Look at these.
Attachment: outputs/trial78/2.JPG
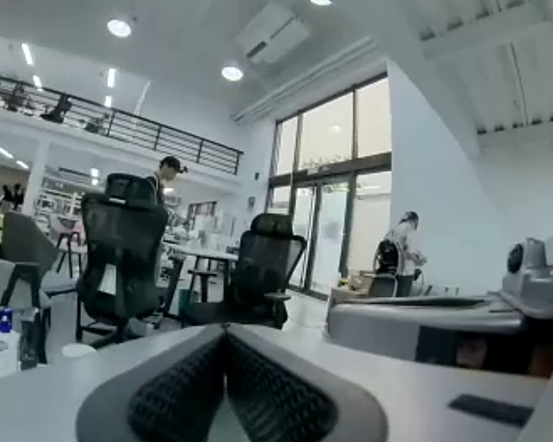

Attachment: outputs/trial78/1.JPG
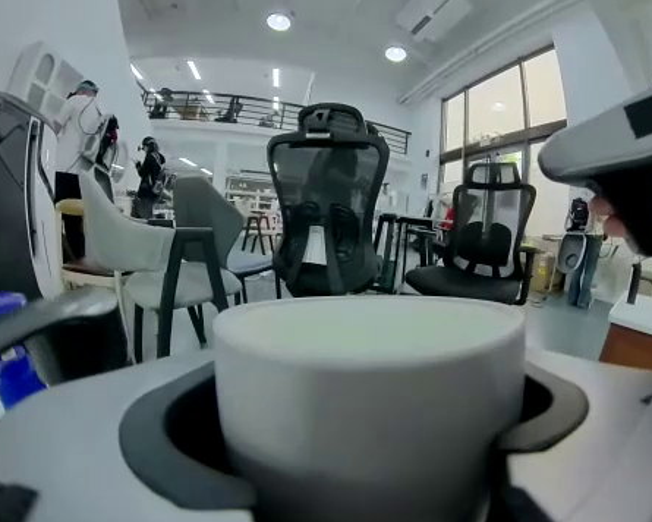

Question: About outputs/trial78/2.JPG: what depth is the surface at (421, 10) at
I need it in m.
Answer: 1.3 m

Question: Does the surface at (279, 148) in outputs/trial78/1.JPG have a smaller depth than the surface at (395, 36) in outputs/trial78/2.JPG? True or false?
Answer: true

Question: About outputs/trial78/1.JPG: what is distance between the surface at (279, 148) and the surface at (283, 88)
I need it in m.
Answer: 6.0 m

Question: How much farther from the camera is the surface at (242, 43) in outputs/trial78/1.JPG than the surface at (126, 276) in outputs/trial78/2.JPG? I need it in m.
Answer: 2.7 m

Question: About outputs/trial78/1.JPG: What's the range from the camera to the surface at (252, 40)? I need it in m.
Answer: 3.9 m

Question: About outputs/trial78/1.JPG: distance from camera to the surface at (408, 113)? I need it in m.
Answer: 5.0 m

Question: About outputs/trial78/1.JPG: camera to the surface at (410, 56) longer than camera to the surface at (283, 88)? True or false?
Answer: false

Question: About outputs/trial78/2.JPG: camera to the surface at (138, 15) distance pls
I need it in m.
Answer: 3.9 m

